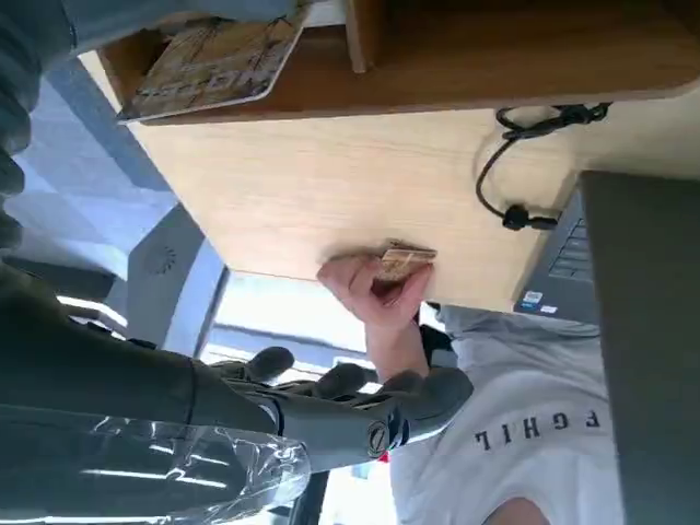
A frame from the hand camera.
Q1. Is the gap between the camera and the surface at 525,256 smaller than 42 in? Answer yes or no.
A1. yes

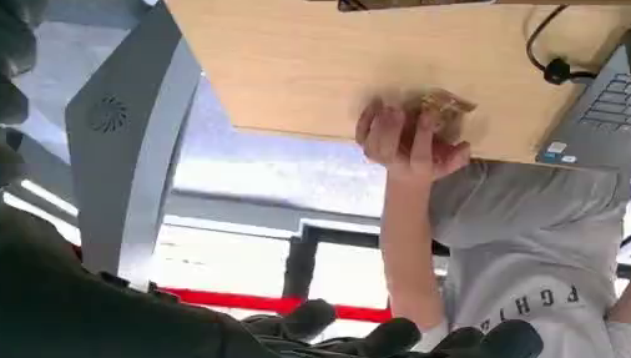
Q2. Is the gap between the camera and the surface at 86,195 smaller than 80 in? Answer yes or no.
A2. yes

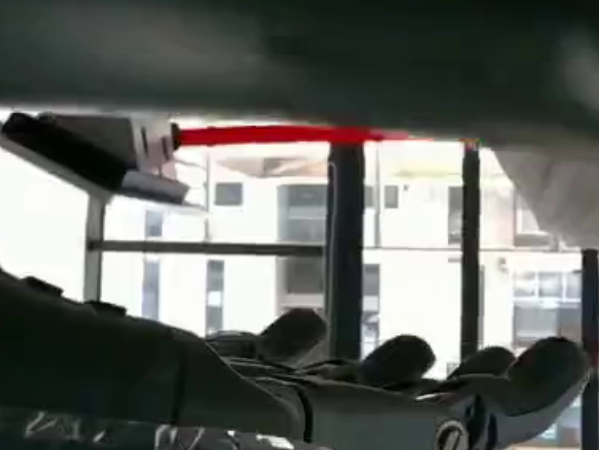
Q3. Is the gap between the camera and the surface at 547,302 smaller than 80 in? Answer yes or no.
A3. no

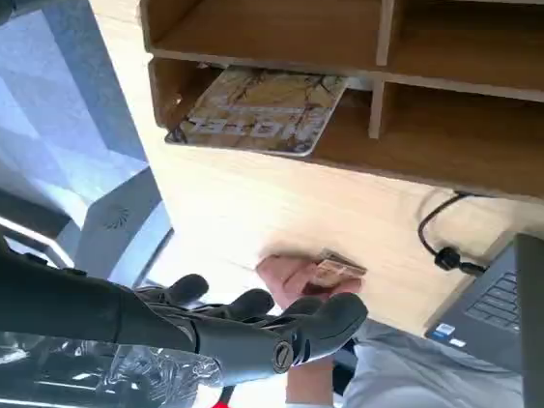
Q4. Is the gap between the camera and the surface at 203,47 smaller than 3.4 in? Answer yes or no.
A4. no

